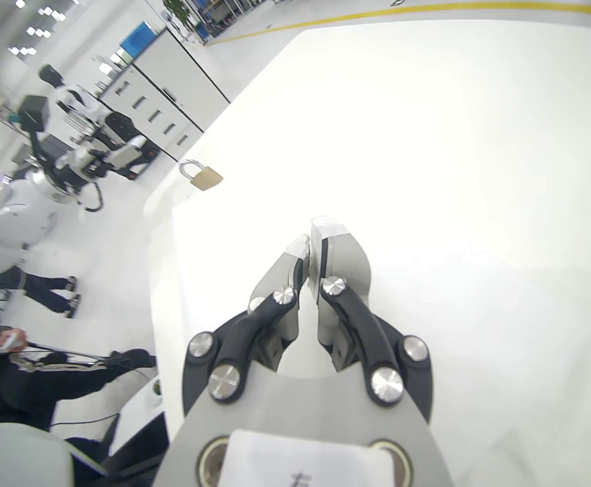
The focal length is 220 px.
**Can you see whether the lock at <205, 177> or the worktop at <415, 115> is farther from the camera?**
The lock

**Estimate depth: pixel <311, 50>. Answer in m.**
0.437 m

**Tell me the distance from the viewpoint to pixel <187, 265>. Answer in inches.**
12.4 in

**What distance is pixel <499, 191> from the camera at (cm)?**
15.7 cm

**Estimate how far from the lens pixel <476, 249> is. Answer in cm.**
14.9 cm

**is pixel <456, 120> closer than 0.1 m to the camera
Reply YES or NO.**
NO

